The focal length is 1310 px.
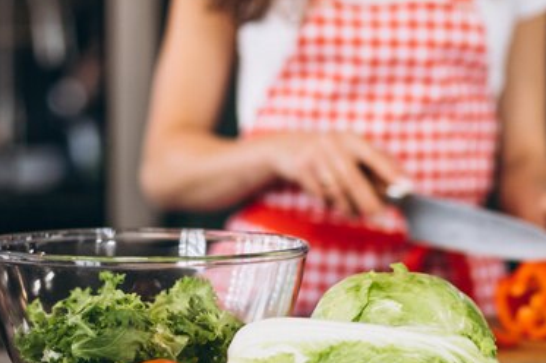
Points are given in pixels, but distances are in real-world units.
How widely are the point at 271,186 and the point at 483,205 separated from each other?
1.56 feet

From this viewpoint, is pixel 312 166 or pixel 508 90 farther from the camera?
pixel 508 90

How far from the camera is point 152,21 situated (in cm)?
324

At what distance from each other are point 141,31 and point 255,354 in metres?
2.25

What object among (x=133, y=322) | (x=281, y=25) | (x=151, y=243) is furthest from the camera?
(x=281, y=25)

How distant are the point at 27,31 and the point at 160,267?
8.76ft

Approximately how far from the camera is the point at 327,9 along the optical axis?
2275 millimetres

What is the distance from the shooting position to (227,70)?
2.33m

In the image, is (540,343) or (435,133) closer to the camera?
(540,343)

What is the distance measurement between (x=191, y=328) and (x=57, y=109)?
253 centimetres

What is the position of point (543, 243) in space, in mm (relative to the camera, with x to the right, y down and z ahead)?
(390, 90, 1882)

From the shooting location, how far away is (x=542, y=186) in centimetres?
230

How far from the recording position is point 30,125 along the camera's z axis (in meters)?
3.65

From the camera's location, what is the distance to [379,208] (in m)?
1.85

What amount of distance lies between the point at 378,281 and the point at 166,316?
187mm

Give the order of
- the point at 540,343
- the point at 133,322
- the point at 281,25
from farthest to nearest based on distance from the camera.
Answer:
the point at 281,25
the point at 540,343
the point at 133,322

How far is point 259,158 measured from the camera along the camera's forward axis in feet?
6.79

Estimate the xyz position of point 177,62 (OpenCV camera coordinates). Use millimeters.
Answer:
(-165, -206, 2269)

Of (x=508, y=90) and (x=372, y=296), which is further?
(x=508, y=90)

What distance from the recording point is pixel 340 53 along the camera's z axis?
7.45ft

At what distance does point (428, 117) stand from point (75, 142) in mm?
1499

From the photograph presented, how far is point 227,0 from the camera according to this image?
2.22m

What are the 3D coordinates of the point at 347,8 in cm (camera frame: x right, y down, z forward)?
(13, -30, 228)
